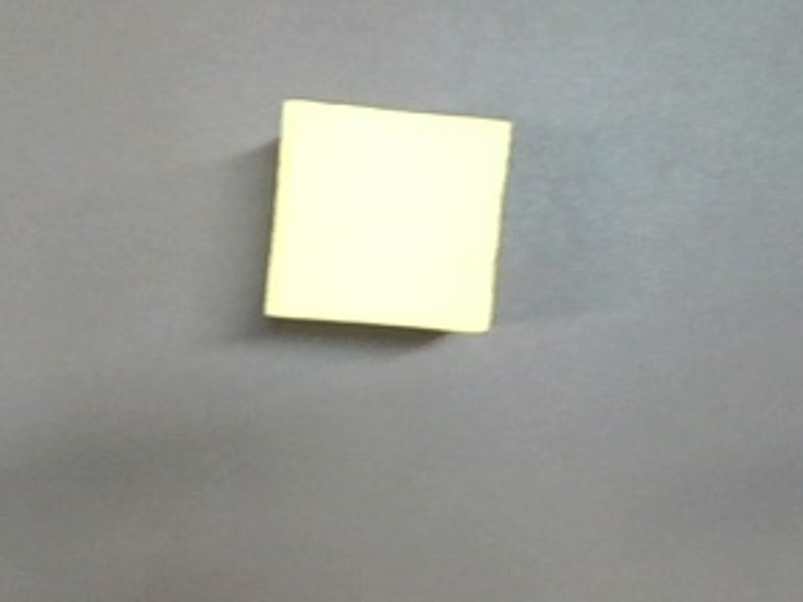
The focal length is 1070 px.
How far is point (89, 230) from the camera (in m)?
0.352
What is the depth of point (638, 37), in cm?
34.7
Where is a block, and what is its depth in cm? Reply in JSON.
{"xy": [387, 200], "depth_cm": 29.6}
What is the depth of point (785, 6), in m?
0.347
